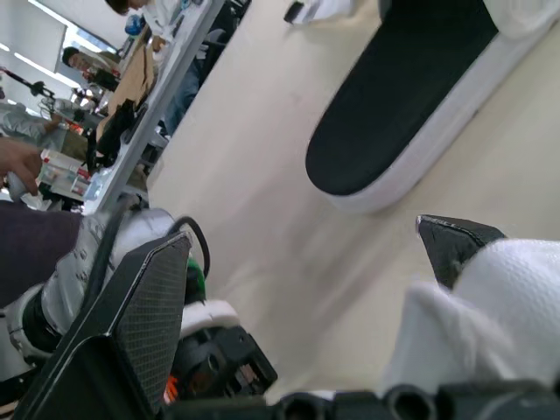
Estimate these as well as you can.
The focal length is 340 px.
Input: From where this photo was taken, how far away is point (x=347, y=15), in inches?
Output: 12.8 inches.
Input: From where this photo was taken, how far away is point (x=513, y=260), in inches?
Output: 2.6 inches.
Input: From where this photo was taken, how far away is point (x=528, y=308), in inches?
Output: 2.3 inches.
Input: From where this photo was taken, how far away is point (x=195, y=108), in inches?
Output: 25.3 inches.
Input: From where this photo was taken, how far away is point (x=108, y=343), in inches?
Output: 2.3 inches.
Input: From where this photo was taken, how far away is point (x=22, y=325), in inches?
Output: 10.2 inches.
Input: Where along the depth axis is point (x=173, y=276), counting from the camera, in inches?
Output: 3.5 inches.
